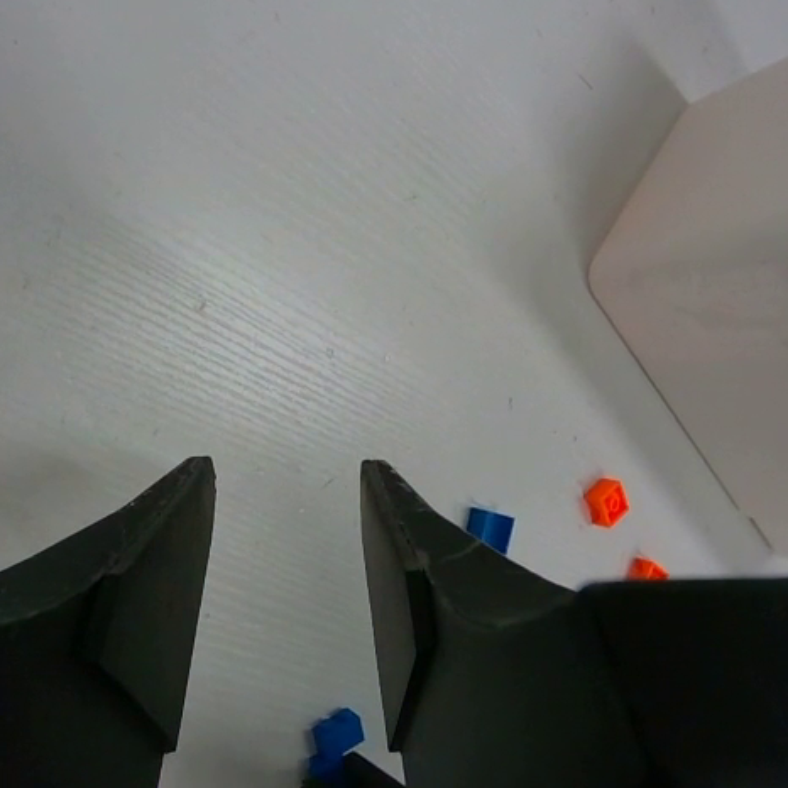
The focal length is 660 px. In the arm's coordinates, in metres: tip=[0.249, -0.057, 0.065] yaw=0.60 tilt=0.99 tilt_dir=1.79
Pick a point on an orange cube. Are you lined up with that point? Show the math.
Orange cube: at (606, 499)
Where the gripper would land if lowered vertically: (198, 453)
Gap right in the image ~ 0.190 m
Gap up in the image ~ -0.029 m
Image right, in the arm's axes = (cos(yaw), sin(yaw)) = (cos(0.60), sin(0.60)) = (0.825, 0.565)
Image up, in the arm's axes = (-sin(yaw), cos(yaw)) = (-0.565, 0.825)
Move = gap right * image right + gap up * image up = 0.190 * (0.825, 0.565) + (-0.029) * (-0.565, 0.825) = (0.173, 0.083) m
Target = tip + move = (0.249, -0.057) + (0.173, 0.083) = (0.422, 0.026) m
Length of the move = sqrt(0.173**2 + 0.083**2) = 0.192 m
Lined up (within 0.02 m)? 0.192 >= 0.02, so no
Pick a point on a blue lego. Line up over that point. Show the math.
Blue lego: at (492, 526)
Where the gripper would land if lowered vertically: (198, 453)
Gap right in the image ~ 0.121 m
Gap up in the image ~ -0.034 m
Image right, in the arm's axes = (cos(yaw), sin(yaw)) = (cos(0.60), sin(0.60)) = (0.825, 0.565)
Image up, in the arm's axes = (-sin(yaw), cos(yaw)) = (-0.565, 0.825)
Move = gap right * image right + gap up * image up = 0.121 * (0.825, 0.565) + (-0.034) * (-0.565, 0.825) = (0.119, 0.040) m
Target = tip + move = (0.249, -0.057) + (0.119, 0.040) = (0.368, -0.017) m
Length of the move = sqrt(0.119**2 + 0.040**2) = 0.126 m
Lined up to begin with (within 0.02 m)? 0.126 >= 0.02, so no
